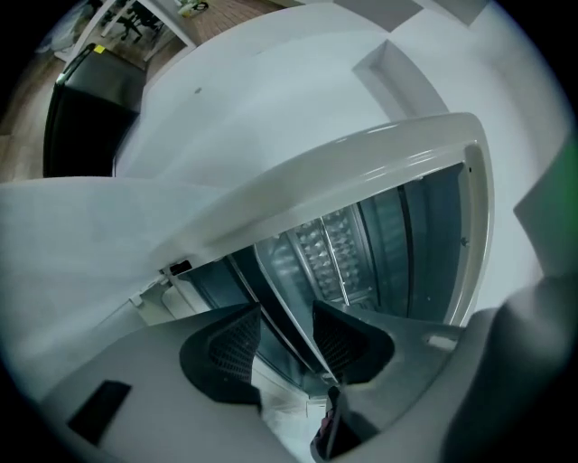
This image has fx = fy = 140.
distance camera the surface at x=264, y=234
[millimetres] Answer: 63 millimetres.
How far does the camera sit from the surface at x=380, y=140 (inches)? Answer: 1.6 inches.
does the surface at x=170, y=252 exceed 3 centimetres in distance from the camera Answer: Yes.
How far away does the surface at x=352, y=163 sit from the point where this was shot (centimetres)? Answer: 4.6 centimetres.
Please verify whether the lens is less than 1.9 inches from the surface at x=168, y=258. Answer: No.
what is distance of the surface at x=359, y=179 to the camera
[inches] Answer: 1.9 inches.
